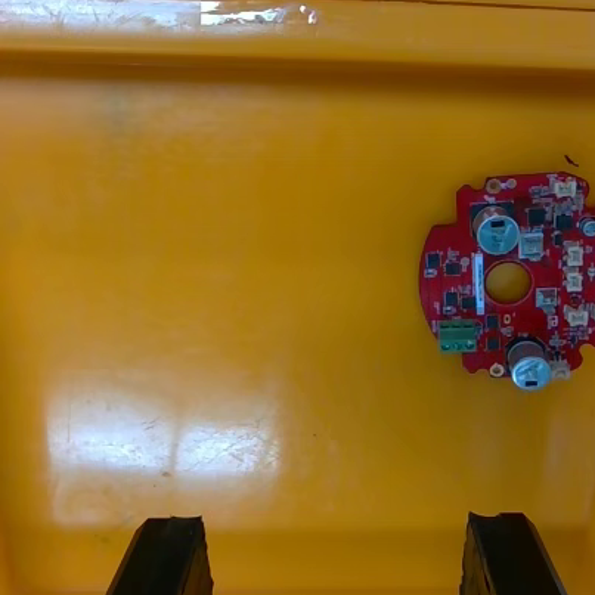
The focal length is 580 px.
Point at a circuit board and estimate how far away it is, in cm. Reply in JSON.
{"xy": [582, 272], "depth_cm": 23.6}
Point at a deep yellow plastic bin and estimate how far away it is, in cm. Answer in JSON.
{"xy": [232, 112], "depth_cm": 22.5}
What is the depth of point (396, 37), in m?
0.158
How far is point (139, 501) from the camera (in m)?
0.288
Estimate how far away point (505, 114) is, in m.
0.228
